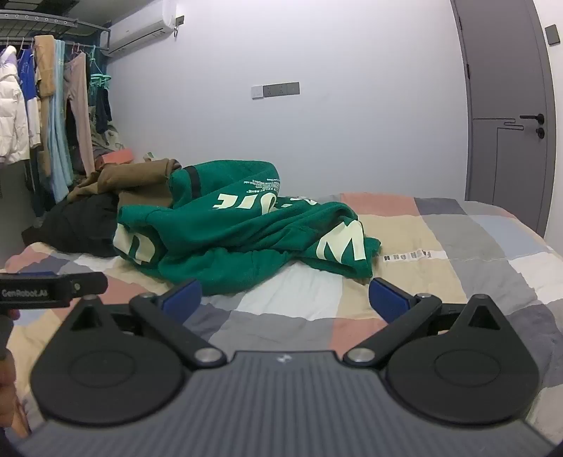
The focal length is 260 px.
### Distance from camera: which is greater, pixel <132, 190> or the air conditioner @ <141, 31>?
air conditioner @ <141, 31>

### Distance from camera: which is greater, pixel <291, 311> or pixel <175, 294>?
pixel <291, 311>

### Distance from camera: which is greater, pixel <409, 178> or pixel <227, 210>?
pixel <409, 178>

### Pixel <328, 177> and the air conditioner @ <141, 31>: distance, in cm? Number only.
198.0

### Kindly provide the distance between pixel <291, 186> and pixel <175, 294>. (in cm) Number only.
185.7

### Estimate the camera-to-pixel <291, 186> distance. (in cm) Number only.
193.0

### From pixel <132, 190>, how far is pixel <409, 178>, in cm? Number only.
176.8

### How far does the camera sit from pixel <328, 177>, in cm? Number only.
186.8

